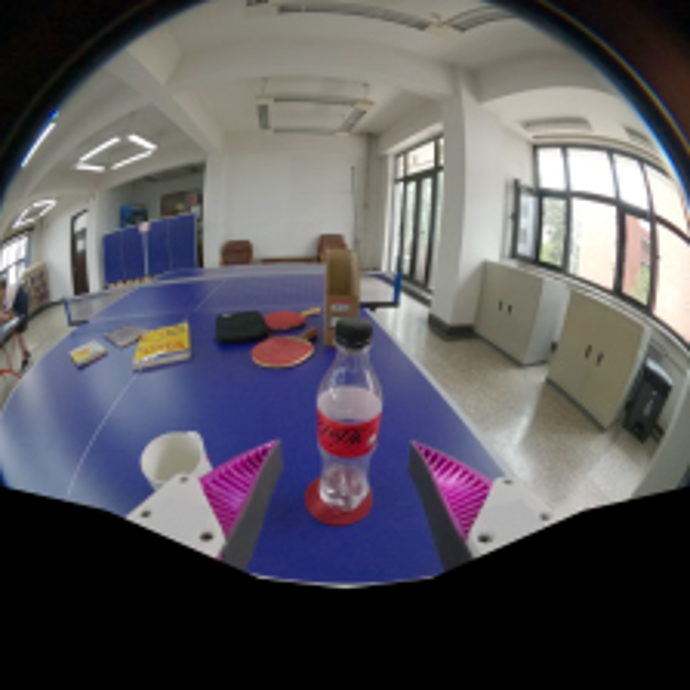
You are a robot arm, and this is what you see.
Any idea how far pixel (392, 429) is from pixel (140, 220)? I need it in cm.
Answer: Close to 954.7 cm.
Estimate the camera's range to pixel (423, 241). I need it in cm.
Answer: Depth: 449.5 cm.
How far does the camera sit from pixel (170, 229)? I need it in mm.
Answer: I'd say 4848 mm.
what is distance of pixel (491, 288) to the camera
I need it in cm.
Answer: About 269.0 cm from the camera.
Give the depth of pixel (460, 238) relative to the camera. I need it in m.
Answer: The depth is 2.615 m.
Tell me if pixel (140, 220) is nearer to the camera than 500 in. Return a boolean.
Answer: True
